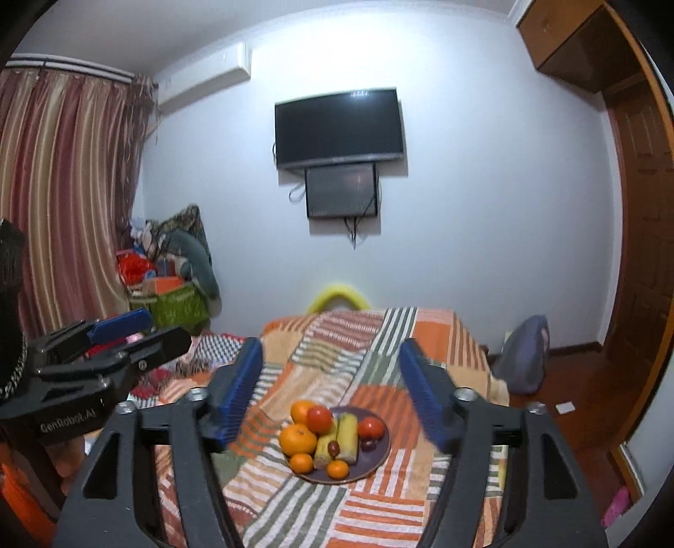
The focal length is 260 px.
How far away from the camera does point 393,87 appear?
3.710 ft

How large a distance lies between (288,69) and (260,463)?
193.5 cm

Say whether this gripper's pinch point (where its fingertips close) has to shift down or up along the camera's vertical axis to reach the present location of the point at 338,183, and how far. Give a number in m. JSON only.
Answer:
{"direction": "up", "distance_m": 0.555}

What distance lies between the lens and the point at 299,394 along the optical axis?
56.6 cm

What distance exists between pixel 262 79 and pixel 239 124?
1.192ft

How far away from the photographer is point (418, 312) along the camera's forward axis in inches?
33.48

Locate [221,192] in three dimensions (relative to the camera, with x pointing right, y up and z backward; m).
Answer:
(-0.727, 0.586, -1.589)

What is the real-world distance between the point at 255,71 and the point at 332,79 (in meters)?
0.580

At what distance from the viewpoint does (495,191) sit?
121.4cm

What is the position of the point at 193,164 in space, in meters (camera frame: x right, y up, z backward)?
(-0.996, 0.844, -1.585)

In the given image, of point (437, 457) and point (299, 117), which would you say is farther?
point (299, 117)

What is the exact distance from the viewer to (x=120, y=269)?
1.409 metres

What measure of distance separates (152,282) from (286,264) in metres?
0.873

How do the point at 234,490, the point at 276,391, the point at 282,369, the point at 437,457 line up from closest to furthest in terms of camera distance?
the point at 234,490
the point at 437,457
the point at 276,391
the point at 282,369

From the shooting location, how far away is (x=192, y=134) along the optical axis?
153.2 cm

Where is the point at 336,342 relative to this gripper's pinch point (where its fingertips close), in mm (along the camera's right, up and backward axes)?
(19, -144, -602)

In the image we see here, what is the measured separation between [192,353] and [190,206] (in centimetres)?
105.2

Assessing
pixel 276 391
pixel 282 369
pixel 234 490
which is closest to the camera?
pixel 234 490

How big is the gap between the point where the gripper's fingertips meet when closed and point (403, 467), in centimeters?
35.5

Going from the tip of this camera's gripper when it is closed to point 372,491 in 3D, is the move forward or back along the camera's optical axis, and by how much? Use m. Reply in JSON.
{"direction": "forward", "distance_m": 0.169}

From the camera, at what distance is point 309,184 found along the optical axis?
1.379 metres

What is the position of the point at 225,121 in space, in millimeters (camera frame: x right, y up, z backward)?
(-719, 1093, -1461)

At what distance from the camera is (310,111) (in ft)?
4.157

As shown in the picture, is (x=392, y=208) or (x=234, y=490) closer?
(x=234, y=490)

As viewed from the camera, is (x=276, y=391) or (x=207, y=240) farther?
(x=207, y=240)

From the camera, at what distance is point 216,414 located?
0.071 metres

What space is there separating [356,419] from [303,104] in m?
1.537
